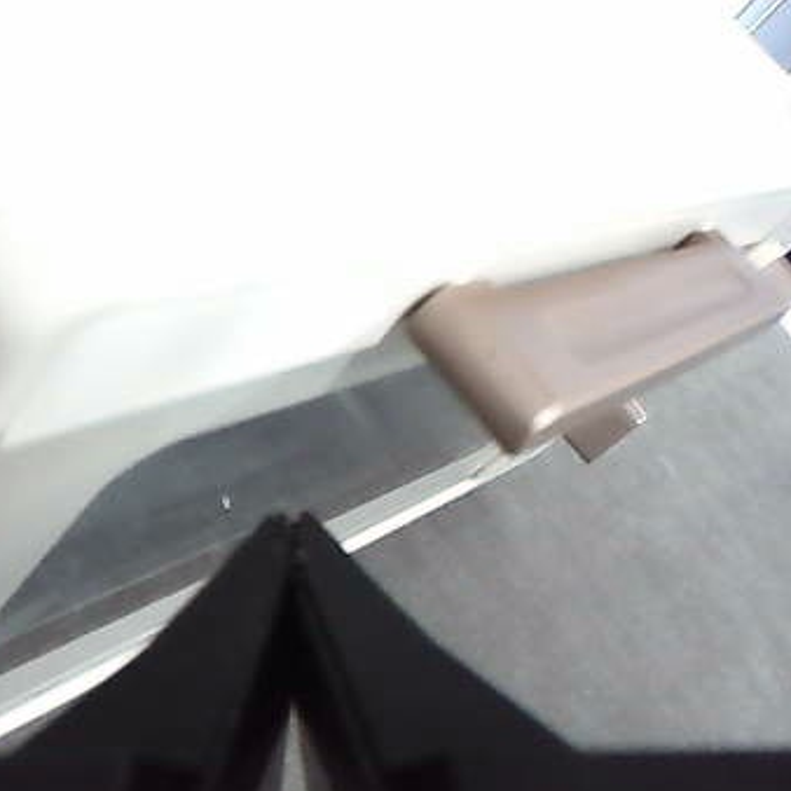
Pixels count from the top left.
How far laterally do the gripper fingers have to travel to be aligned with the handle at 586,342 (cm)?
right: 5.1 cm
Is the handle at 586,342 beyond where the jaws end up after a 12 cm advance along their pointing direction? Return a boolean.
false
